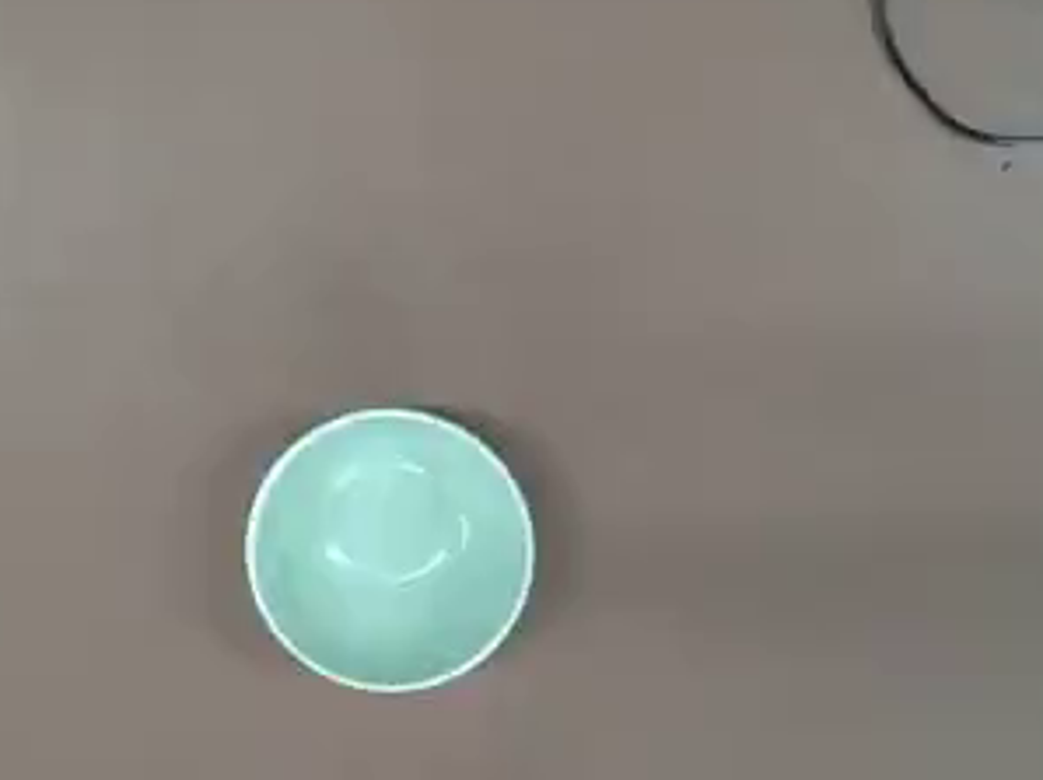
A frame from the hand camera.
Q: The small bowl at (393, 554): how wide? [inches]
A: roughly 4.9 in
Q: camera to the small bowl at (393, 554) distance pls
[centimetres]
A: roughly 61.2 cm
